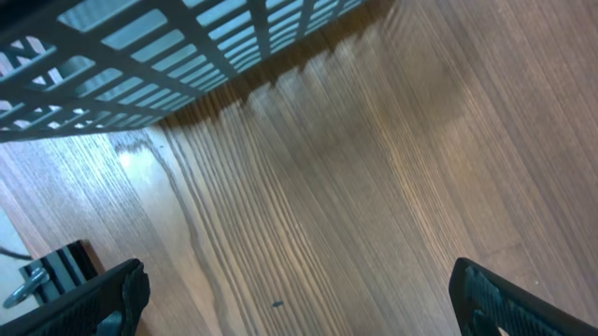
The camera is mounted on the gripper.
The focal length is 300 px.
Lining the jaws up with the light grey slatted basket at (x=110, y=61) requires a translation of 0.086 m left and 0.056 m up.
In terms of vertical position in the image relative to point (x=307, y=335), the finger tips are further up.
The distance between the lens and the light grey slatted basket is 0.137 m.
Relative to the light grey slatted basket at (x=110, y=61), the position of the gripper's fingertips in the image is lower.
